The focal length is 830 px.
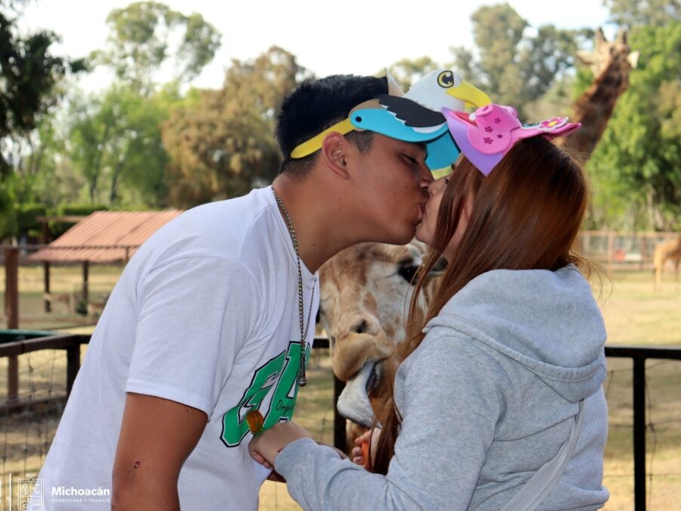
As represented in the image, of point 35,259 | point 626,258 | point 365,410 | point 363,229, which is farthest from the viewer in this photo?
point 626,258

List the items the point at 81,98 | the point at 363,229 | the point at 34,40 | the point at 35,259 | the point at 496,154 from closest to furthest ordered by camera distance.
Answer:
the point at 496,154
the point at 363,229
the point at 34,40
the point at 35,259
the point at 81,98

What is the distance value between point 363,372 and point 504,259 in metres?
1.57

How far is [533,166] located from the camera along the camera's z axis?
1610 millimetres

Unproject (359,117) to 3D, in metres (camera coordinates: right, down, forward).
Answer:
(0.05, -0.33, 1.97)

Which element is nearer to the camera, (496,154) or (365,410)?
(496,154)

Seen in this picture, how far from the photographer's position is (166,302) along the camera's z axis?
1.49m

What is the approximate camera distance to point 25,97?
12295 mm

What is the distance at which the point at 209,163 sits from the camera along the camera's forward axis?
37.4 m

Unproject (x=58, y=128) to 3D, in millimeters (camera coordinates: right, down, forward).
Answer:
(-20454, -9229, 60981)

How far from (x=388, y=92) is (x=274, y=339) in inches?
28.3

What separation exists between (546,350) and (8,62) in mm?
12077

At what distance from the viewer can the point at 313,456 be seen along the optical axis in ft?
5.34

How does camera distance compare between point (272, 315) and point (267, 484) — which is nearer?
point (272, 315)

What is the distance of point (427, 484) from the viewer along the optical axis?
1.37 metres

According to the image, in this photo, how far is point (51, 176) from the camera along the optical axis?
211 ft

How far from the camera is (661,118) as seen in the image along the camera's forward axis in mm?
38637

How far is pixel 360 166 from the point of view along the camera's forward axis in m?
1.98

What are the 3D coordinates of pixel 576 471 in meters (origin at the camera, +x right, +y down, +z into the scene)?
(0.45, 0.41, 1.58)

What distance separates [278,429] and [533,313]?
1.99ft

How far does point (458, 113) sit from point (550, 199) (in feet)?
1.21

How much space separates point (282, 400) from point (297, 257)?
12.8 inches

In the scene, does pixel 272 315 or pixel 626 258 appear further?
pixel 626 258
